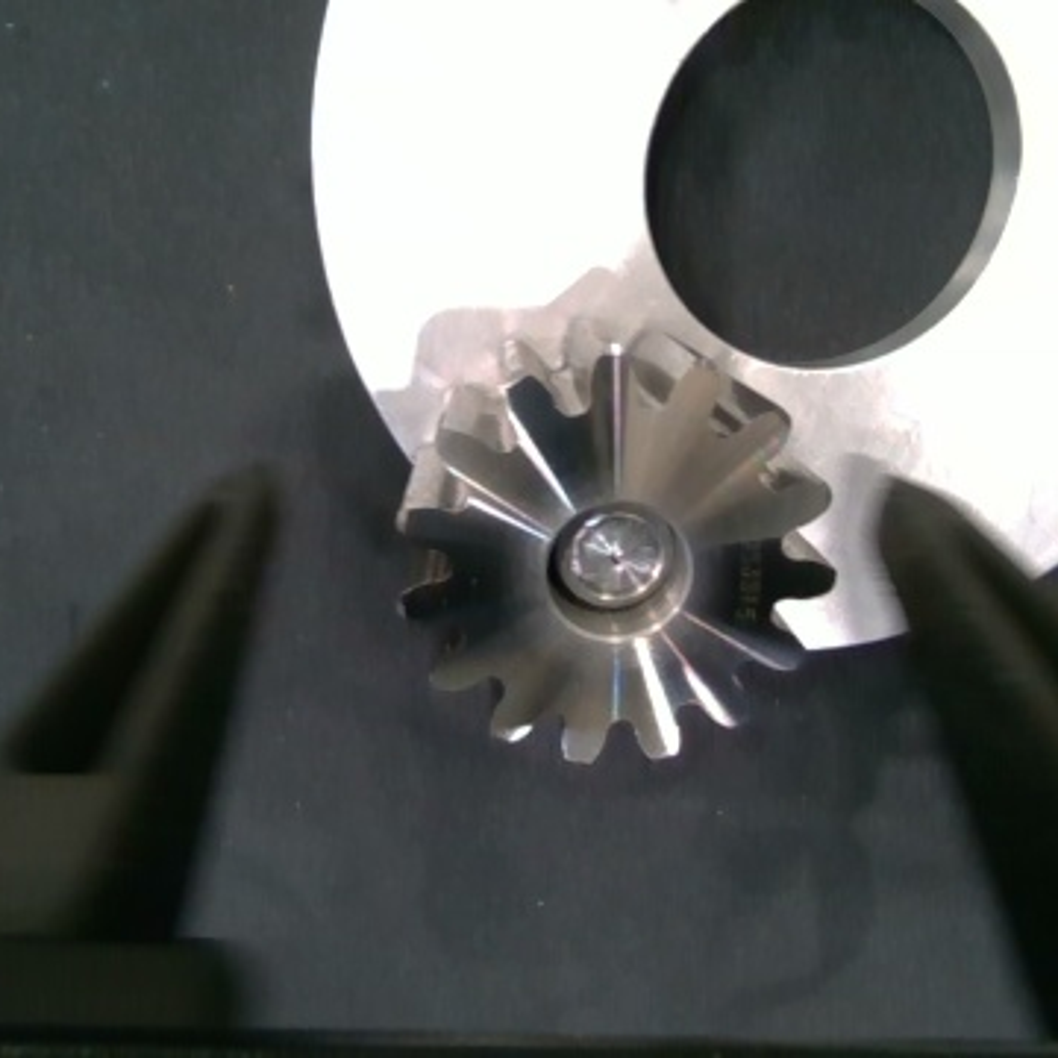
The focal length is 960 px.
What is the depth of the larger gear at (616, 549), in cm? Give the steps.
True size ~ 4.4 cm
Edge pixels: (603, 357), (629, 723)
Size in the image = sqrt((629 - 603)**2 + (723 - 357)**2) = 367 px
Distance = focal length * true size / size in the image = 960 * 4.4 / 367 = 11.5 cm
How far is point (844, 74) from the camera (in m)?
0.13
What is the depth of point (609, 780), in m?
0.17
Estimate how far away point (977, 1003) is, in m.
0.19
